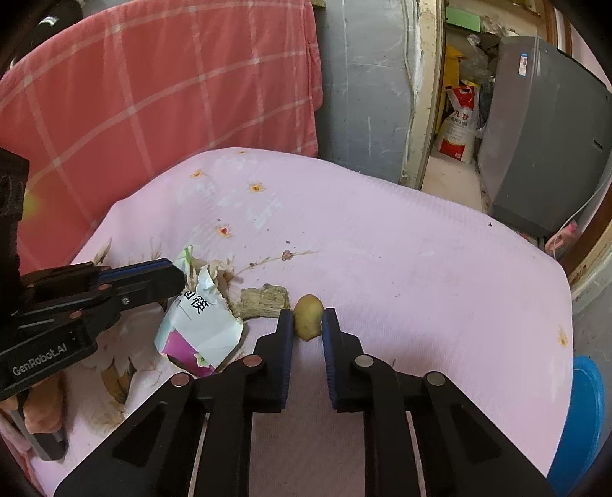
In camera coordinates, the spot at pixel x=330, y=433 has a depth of 80 mm.
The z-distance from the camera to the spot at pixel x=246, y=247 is 158 mm.
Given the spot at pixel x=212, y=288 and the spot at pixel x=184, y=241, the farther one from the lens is the spot at pixel x=184, y=241.
